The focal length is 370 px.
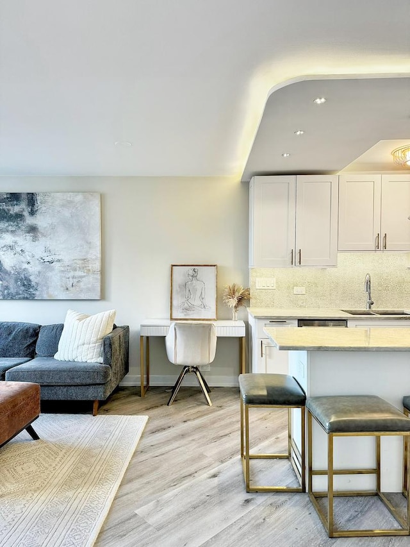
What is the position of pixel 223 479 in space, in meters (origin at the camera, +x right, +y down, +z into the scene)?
(0.12, 1.32, 2.36)

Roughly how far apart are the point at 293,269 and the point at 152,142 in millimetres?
2173

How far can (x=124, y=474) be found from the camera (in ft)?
7.92

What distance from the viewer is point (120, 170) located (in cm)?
421

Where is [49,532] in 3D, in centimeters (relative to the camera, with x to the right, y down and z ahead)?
(-78, 131, 184)

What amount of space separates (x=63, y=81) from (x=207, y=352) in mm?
2579

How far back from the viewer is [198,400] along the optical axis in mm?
3902

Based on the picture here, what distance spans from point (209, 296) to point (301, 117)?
7.91 feet

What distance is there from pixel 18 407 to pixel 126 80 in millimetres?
2362

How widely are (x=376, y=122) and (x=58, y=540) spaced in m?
3.10

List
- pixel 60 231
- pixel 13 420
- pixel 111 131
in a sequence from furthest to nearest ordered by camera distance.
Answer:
pixel 60 231
pixel 111 131
pixel 13 420

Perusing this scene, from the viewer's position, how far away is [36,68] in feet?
6.97

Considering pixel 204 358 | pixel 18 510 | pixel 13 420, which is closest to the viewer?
pixel 18 510

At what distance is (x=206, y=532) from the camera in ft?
6.12

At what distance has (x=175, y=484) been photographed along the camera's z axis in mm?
2311

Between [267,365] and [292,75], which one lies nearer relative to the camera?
[292,75]

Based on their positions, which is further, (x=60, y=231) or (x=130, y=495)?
(x=60, y=231)

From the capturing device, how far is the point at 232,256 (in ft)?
14.6

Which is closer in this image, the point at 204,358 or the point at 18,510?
the point at 18,510

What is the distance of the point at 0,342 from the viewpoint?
401cm

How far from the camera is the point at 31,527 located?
188 cm

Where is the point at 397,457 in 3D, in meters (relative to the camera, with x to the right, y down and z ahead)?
(1.17, 1.11, 2.21)

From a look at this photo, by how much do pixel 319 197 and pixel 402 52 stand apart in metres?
2.02
